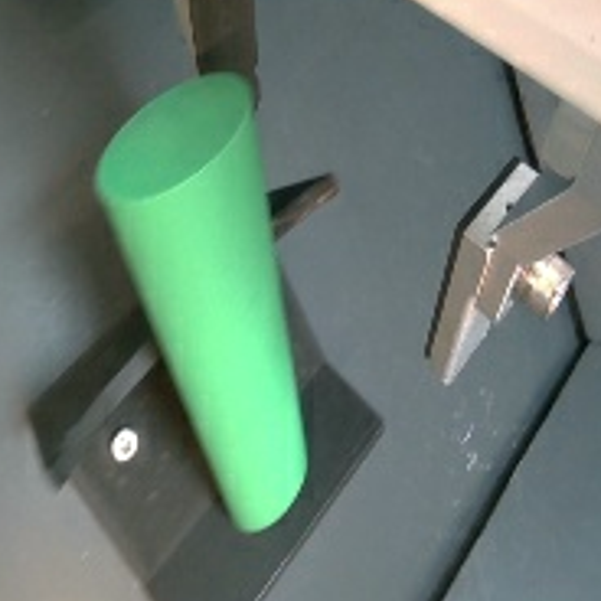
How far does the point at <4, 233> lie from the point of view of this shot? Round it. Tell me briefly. Estimated at 8 in.
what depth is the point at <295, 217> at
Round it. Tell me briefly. About 8 in.
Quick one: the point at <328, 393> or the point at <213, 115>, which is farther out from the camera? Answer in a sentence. The more distant is the point at <328, 393>.
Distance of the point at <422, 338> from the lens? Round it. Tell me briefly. Estimated at 13 in.
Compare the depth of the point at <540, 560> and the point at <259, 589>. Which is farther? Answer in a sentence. That's the point at <540, 560>.
